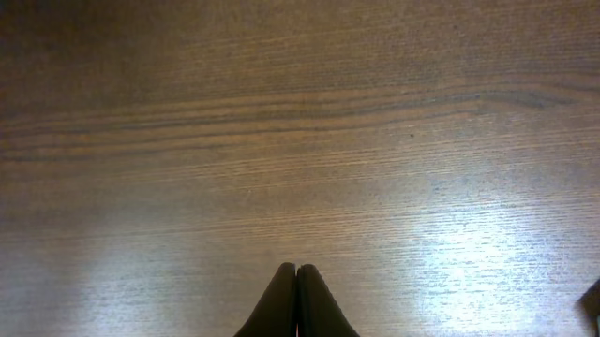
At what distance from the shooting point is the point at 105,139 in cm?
24.3

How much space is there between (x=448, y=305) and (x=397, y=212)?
95 mm

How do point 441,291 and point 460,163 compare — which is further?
point 441,291

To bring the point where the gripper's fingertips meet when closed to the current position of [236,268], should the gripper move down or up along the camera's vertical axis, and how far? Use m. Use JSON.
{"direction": "down", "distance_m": 0.051}

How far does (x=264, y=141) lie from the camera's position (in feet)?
0.77

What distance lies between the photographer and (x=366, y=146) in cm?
23.0

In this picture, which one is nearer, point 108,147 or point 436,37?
point 436,37

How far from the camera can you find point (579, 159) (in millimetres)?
221

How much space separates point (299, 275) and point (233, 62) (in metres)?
0.18

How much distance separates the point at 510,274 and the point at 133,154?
31.9 cm

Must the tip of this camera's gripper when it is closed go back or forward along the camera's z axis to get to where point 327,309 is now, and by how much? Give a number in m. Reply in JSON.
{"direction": "back", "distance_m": 0.032}

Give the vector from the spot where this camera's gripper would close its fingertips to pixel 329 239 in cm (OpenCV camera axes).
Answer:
(2.6, 2.3, 15.3)

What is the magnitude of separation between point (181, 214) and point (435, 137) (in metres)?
0.21

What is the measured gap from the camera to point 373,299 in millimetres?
256

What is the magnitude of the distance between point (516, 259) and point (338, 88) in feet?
0.64

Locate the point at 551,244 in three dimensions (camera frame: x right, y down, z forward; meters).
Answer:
(0.199, 0.060, 0.235)

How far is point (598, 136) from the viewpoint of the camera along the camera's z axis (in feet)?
0.71

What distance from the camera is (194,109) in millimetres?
233

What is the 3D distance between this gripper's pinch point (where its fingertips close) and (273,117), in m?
0.15

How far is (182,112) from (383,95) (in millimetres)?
153

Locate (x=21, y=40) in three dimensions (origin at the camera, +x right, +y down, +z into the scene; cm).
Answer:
(-21.1, -9.7, 23.1)

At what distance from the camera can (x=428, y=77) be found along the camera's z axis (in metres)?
0.22

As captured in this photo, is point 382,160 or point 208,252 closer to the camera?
point 382,160

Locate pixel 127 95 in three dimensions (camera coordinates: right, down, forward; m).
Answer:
(-0.131, -0.056, 0.234)

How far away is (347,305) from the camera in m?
0.26
